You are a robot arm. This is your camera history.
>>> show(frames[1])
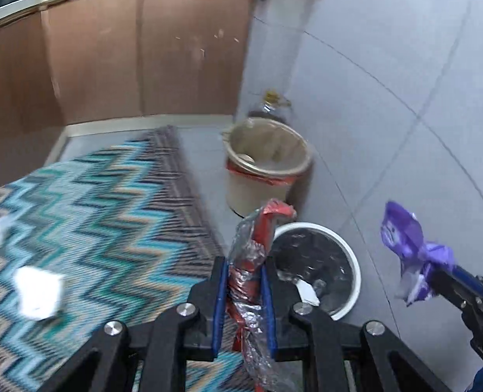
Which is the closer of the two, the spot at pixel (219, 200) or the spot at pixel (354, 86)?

the spot at pixel (354, 86)

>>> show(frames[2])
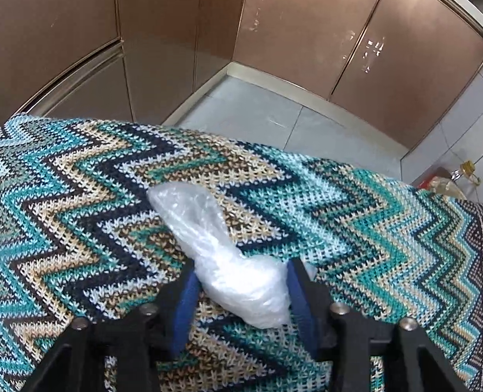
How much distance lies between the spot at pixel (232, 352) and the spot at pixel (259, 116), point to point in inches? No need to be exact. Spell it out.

thirty-five inches

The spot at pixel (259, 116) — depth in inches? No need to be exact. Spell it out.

thirty-five inches

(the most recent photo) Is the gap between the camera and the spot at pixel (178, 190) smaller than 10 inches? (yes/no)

yes

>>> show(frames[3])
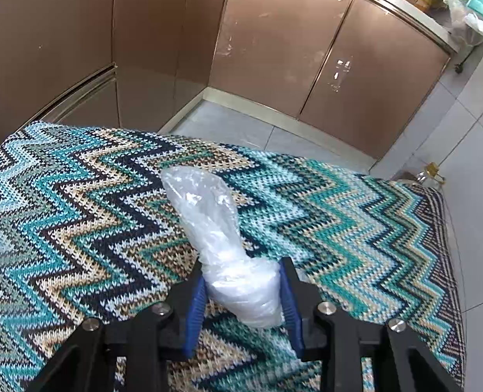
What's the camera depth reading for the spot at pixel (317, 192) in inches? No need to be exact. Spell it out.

nine inches

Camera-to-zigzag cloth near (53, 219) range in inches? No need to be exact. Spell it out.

six inches

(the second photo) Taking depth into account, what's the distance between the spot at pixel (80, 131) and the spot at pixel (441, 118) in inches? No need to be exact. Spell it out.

forty-three inches

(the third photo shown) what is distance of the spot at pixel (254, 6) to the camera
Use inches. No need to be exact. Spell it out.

twenty-seven inches

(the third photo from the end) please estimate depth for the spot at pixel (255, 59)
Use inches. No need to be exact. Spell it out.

thirty-two inches

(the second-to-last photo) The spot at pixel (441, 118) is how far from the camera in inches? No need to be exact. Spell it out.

twenty-six inches

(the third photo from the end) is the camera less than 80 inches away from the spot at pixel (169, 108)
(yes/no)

yes

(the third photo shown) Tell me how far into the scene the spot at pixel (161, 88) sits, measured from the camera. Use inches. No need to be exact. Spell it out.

twenty-six inches

